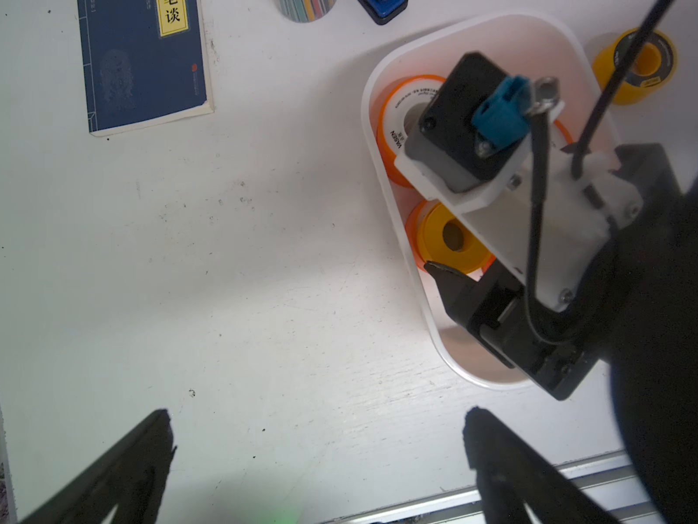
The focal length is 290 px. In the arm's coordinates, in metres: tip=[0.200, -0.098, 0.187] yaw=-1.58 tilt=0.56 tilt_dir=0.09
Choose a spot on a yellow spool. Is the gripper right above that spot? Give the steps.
Yellow spool: at (653, 70)
Spot straight below the gripper: (339, 334)
Error right in the image ≈ 0.270 m
Error up in the image ≈ 0.212 m
Image right, in the arm's axes = (cos(yaw), sin(yaw)) = (cos(-1.58), sin(-1.58)) = (-0.009, -1.000)
Image up, in the arm's axes = (-sin(yaw), cos(yaw)) = (1.000, -0.009)
Move = error right * image right + error up * image up = 0.270 * (-0.009, -1.000) + 0.212 * (1.000, -0.009) = (0.210, -0.272) m
Target = tip + move = (0.200, -0.098) + (0.210, -0.272) = (0.410, -0.370) m
Length of the move = sqrt(0.210^2 + (-0.272)^2) = 0.344 m
Lined up (within 0.02 m)? 0.344 >= 0.02, so no
